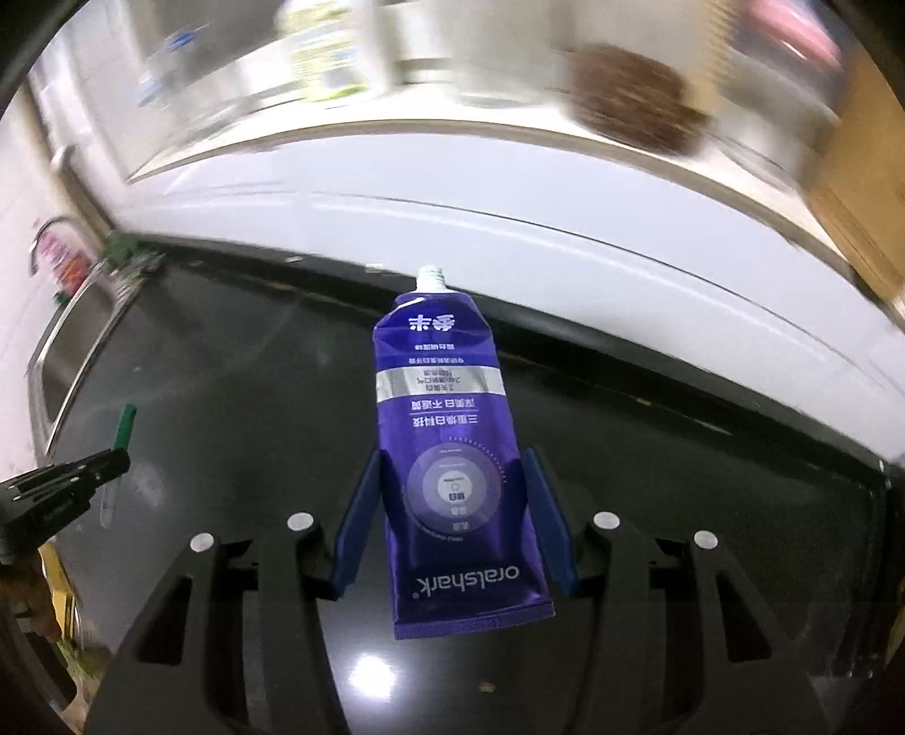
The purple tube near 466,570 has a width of 0.047 metres.
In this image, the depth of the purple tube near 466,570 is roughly 0.097 metres.
